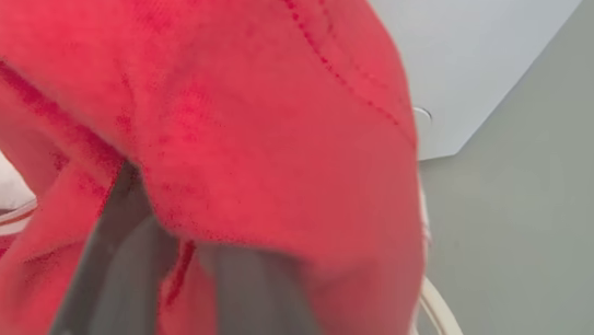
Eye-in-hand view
point (496, 119) distance from lens ... 58.9 centimetres.
farther one between point (456, 114) and point (496, 209) ... Point (496, 209).
nearer the camera, point (502, 34) or point (478, 254) ... Point (502, 34).
point (560, 112) camera depth ... 60.6 centimetres.
depth reading for point (577, 65) ... 64.2 centimetres.
